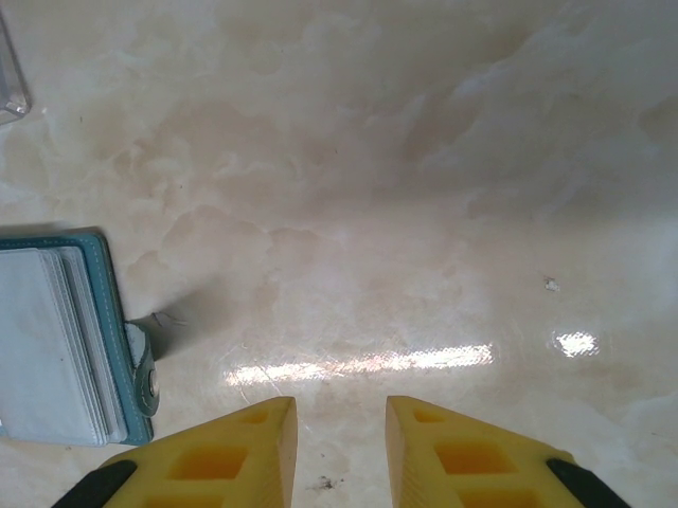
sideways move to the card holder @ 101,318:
Left: 0.10 m
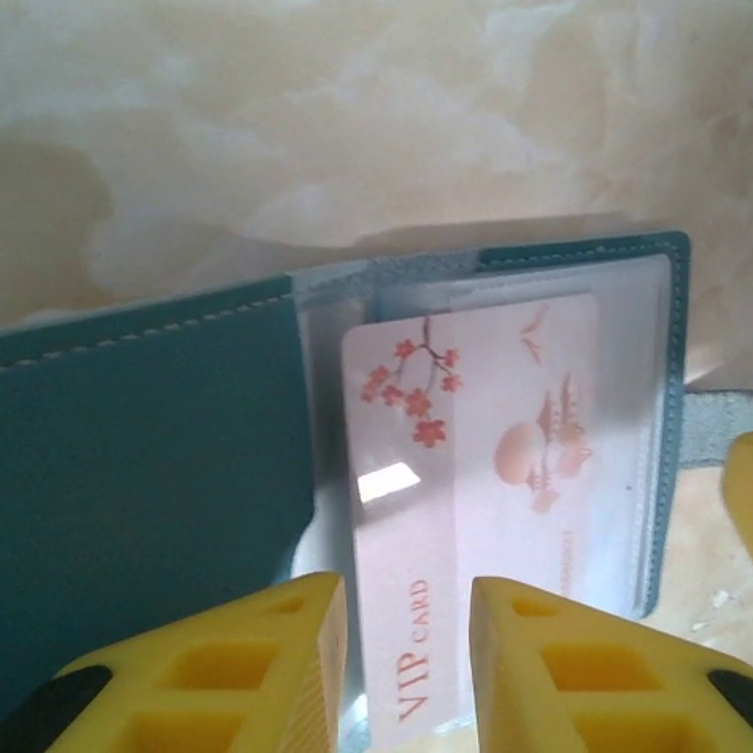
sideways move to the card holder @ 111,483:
Left: 0.04 m
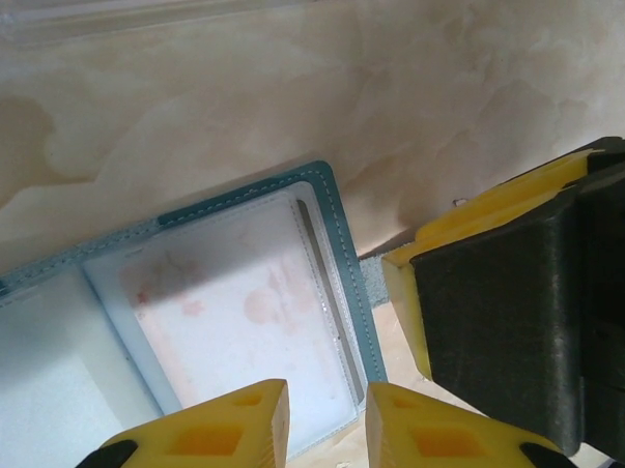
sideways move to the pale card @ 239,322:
Left: 0.03 m
